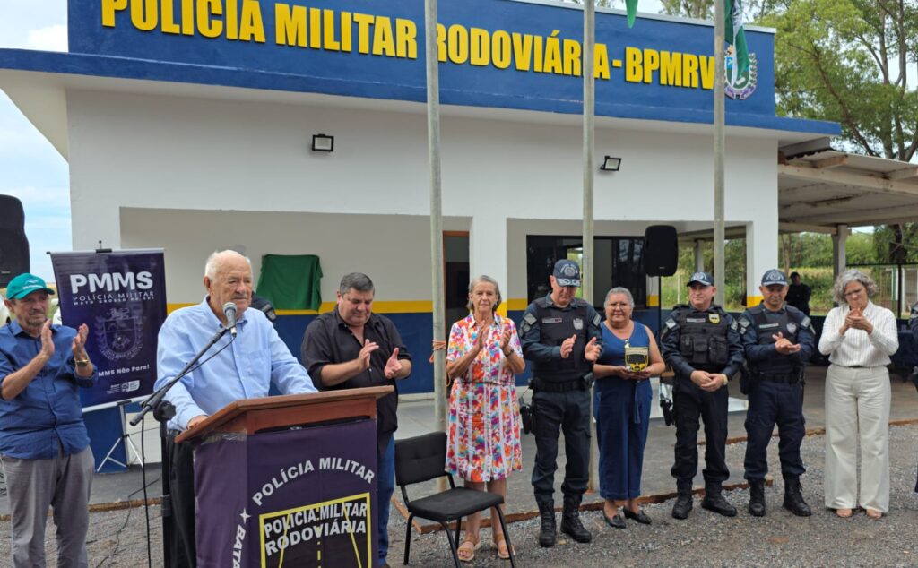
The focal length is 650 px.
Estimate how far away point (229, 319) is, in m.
2.63
